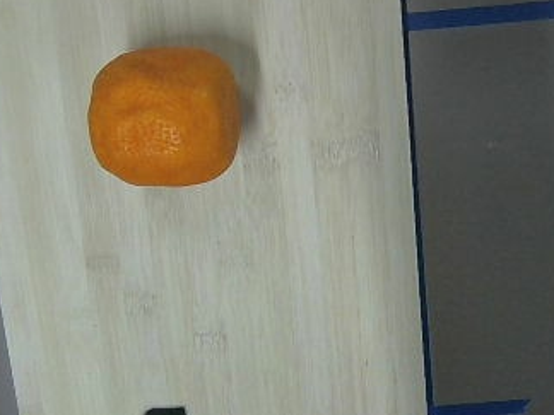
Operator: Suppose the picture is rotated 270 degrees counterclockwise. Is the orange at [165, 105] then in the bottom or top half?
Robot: top
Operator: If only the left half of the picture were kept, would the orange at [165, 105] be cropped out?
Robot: no
